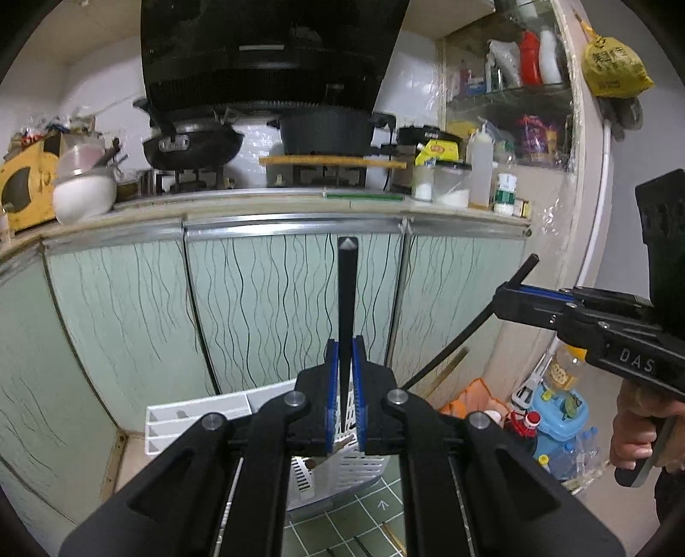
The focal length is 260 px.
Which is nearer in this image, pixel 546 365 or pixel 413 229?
pixel 413 229

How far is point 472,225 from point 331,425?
62.1 cm

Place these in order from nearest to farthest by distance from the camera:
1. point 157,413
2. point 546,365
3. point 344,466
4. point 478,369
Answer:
point 157,413, point 344,466, point 546,365, point 478,369

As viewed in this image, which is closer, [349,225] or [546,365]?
[349,225]

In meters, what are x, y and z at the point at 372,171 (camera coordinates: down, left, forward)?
(-0.459, -0.123, 1.000)

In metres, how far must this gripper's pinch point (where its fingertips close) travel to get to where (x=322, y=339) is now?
0.48

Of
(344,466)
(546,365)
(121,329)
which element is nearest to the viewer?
(344,466)

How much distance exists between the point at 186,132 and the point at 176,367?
0.58 meters

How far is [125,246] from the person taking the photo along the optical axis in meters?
0.40

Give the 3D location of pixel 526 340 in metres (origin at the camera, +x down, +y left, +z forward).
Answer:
(0.179, -0.579, 0.667)

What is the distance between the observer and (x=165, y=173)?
2.042 feet

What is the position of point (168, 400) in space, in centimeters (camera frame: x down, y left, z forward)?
(32.4, 48.0, 56.1)

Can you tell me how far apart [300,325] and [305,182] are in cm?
44.3

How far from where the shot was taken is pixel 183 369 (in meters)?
0.54

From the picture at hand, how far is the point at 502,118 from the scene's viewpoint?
2.274 feet

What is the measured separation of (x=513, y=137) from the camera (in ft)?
2.23

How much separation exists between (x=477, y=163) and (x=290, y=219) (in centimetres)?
53.9

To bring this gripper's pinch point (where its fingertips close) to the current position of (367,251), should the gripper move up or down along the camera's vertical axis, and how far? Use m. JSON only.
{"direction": "up", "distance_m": 0.101}

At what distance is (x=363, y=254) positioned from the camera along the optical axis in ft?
1.77

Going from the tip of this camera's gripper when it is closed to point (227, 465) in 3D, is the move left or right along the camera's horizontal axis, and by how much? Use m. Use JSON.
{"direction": "left", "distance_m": 0.032}

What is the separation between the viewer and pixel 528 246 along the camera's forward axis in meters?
0.65

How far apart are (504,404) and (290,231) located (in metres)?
0.76

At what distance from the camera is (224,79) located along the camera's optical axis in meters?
0.65

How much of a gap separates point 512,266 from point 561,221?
0.21 m

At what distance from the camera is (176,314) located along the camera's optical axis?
484mm

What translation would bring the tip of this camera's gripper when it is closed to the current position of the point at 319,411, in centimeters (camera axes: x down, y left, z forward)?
(0.5, 0.7, -5.4)

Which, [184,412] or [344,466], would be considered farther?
[344,466]
